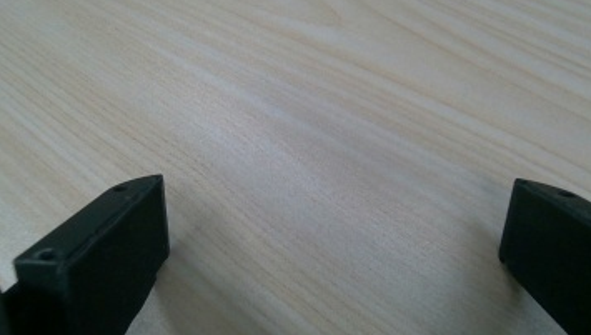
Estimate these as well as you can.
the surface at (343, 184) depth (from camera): 4in
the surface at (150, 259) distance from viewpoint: 3in
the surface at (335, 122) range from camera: 5in
